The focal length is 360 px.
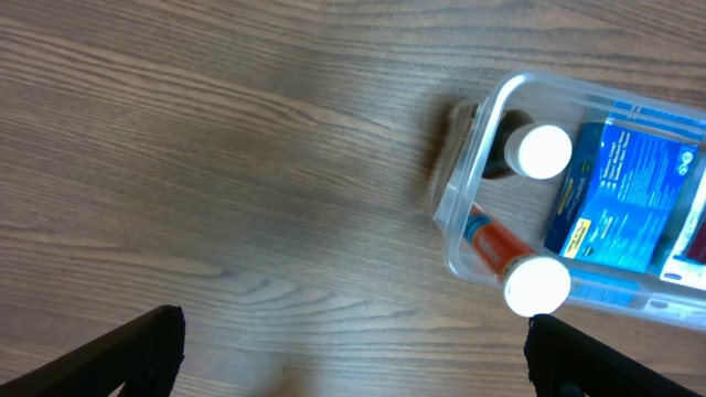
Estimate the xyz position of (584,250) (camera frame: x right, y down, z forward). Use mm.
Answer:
(190, 43, 294)

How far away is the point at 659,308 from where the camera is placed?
0.848 feet

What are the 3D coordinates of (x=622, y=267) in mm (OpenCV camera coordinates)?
(227, 58, 300)

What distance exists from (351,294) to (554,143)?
217 millimetres

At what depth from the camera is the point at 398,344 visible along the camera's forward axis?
350 mm

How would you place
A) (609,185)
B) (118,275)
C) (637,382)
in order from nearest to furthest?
1. (637,382)
2. (609,185)
3. (118,275)

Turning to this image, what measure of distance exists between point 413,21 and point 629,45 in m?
0.182

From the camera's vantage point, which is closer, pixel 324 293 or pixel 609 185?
pixel 609 185

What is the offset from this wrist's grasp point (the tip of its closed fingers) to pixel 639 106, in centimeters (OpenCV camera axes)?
(16.7, -8.8, 11.1)

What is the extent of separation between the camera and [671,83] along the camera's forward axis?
0.992 feet

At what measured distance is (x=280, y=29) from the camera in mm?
280

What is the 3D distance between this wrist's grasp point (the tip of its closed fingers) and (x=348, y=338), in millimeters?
270

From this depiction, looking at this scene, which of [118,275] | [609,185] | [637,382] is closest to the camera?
[637,382]

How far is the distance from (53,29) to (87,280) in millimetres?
211

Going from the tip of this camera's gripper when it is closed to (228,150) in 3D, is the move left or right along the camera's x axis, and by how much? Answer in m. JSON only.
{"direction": "left", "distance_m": 0.104}

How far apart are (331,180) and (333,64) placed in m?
0.095

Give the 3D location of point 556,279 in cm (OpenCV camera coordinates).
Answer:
(10.4, 4.1, 18.3)

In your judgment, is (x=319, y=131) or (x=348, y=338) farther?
(x=348, y=338)

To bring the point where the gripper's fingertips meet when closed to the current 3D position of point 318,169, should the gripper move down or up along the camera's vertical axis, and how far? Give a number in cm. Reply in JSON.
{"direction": "up", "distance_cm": 5.9}

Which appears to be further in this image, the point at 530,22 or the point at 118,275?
the point at 118,275

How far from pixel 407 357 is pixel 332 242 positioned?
14.3 cm

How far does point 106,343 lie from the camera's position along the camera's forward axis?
0.229ft

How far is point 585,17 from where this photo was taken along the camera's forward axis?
0.941 feet

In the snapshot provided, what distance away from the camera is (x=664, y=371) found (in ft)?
1.220

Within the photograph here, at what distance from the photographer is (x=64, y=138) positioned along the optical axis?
0.959 ft

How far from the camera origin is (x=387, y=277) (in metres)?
0.333

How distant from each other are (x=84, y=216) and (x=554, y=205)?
1.365ft
